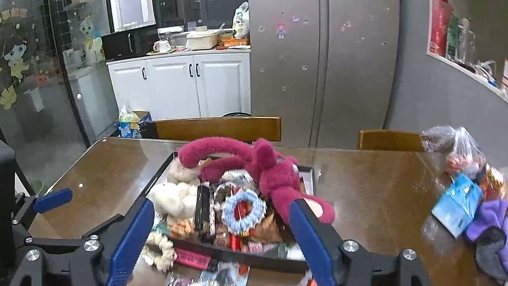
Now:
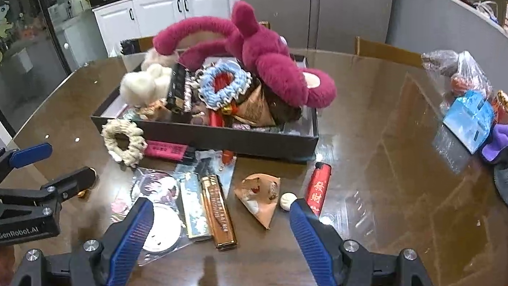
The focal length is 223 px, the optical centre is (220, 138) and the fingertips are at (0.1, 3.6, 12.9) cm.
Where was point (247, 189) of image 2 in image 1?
out of view
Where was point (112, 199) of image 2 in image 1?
out of view
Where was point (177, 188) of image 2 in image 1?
out of view
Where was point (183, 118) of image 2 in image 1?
[208, 239]
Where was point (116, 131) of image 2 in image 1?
[150, 244]
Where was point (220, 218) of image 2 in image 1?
out of view
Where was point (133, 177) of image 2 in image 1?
[165, 280]
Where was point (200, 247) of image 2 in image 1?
out of view
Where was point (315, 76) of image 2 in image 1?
[319, 205]
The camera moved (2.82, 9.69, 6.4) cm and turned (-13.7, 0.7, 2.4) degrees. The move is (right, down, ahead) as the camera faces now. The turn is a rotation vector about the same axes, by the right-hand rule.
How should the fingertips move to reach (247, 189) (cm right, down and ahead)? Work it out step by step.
Match in image 1: out of view, so can't triangulate
Depth ≈ 19.7 cm
Right of the camera = (x - centre x) * depth / focal length = (247 - 220) * 19.7 / 223 = 2.4 cm
Down from the camera = (y - centre y) * depth / focal length = (189 - 138) * 19.7 / 223 = 4.5 cm
From the fingertips = (right, down, depth) - fingertips = (2.4, 4.5, 19.7) - (0.1, 3.6, 12.9) = (2.3, 0.9, 6.8) cm
Between the fingers? no
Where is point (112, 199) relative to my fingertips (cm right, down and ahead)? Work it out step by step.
Match in image 1: out of view, so can't triangulate
Depth ≈ 24.3 cm
Right of the camera ≈ -13.3 cm
Down from the camera ≈ 7.4 cm
From the fingertips = (right, down, depth) - fingertips = (-13.3, 7.4, 24.3) - (0.1, 3.6, 12.9) = (-13.4, 3.8, 11.4) cm
Between the fingers? no
